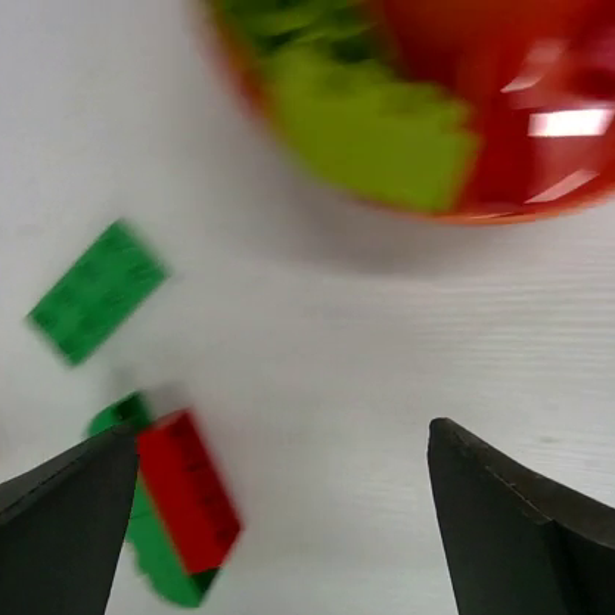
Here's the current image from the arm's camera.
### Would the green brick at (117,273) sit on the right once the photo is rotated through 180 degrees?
Yes

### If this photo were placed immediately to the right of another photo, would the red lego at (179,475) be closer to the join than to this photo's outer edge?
Yes

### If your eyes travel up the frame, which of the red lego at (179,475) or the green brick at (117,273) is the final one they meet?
The green brick

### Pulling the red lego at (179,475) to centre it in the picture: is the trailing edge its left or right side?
Left

